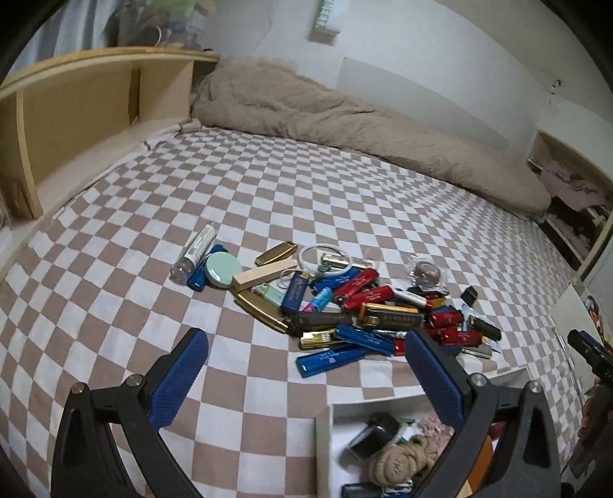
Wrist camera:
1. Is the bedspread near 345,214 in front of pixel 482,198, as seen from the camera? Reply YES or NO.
YES
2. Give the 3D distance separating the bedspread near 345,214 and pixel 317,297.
My estimate is 24.5 centimeters.
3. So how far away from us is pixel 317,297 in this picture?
I'd say 28.5 centimeters.
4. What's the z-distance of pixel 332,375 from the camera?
I'd estimate 22.3 centimeters.
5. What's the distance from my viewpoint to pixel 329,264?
Roughly 34.2 centimeters from the viewpoint.
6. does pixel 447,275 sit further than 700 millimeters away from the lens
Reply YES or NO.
NO
